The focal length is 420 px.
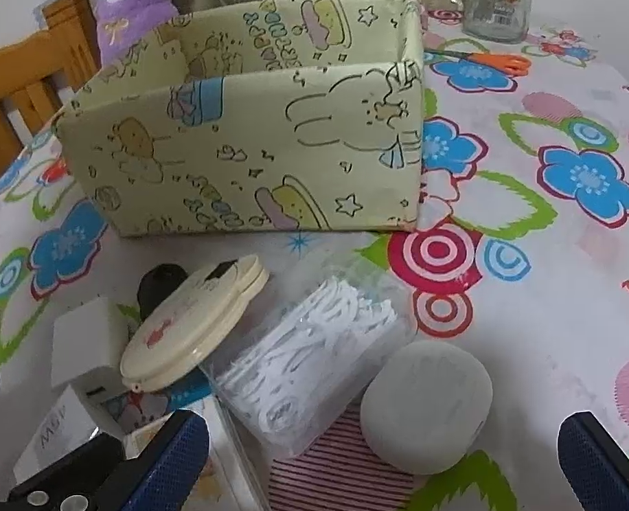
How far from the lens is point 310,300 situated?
198 mm

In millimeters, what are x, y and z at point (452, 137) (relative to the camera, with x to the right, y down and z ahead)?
(96, -86, 285)

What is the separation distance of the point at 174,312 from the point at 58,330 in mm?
74

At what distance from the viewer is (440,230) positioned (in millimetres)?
227

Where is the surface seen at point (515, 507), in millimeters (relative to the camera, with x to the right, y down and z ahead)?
(74, 96, 127)

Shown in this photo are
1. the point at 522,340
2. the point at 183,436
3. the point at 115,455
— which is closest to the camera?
the point at 183,436

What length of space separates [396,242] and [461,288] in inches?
1.76

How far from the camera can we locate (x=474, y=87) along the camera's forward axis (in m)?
0.334

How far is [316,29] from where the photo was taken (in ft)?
0.924

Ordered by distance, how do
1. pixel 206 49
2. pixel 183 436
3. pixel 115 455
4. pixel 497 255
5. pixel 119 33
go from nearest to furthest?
pixel 183 436 → pixel 115 455 → pixel 497 255 → pixel 206 49 → pixel 119 33

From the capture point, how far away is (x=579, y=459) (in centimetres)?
8.2

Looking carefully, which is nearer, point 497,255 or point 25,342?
point 497,255

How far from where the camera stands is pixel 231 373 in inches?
6.73

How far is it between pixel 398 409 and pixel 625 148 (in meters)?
0.279

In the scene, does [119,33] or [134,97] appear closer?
[134,97]

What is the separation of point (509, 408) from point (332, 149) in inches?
5.45

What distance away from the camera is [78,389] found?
0.177 meters

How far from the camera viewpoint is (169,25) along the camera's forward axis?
0.952ft

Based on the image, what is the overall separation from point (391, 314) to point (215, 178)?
0.111 meters

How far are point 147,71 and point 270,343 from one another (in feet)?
0.735

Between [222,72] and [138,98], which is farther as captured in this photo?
[222,72]

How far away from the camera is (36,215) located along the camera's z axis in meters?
0.324

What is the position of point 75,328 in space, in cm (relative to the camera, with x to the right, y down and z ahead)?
(-12.6, 3.4, 19.3)
